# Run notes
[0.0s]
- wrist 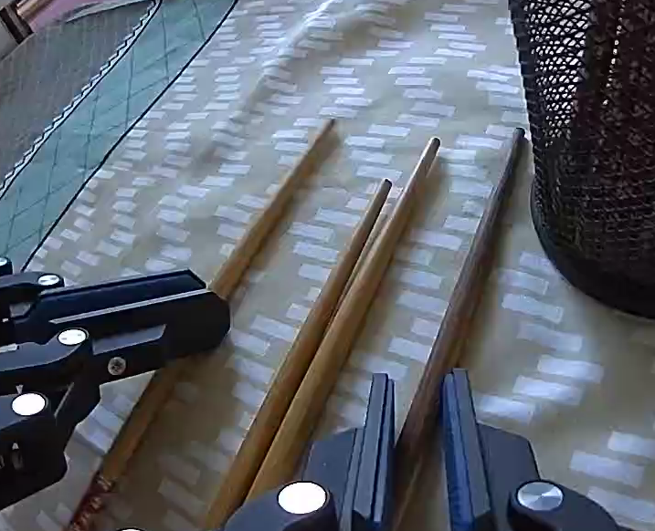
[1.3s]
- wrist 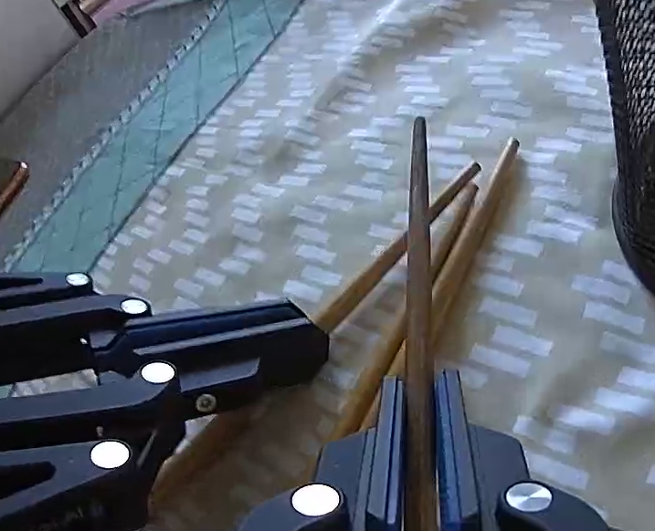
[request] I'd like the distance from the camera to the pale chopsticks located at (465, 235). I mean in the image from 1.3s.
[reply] approx. 15.2 centimeters
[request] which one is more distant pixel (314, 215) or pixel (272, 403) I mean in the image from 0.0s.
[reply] pixel (314, 215)
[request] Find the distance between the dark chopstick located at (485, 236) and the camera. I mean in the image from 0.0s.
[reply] approx. 14.8 centimeters
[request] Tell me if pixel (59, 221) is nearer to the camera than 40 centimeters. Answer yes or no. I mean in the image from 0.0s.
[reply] yes
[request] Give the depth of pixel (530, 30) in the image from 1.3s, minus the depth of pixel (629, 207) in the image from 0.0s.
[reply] 10.5 centimeters
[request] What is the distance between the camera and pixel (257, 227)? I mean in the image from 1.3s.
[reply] approx. 20.3 centimeters
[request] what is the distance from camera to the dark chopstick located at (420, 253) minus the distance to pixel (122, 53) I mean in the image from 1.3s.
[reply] approx. -26.6 centimeters
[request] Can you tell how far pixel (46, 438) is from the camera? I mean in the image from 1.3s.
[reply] approx. 10.2 centimeters
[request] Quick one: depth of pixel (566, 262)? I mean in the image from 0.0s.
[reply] approx. 13.0 centimeters
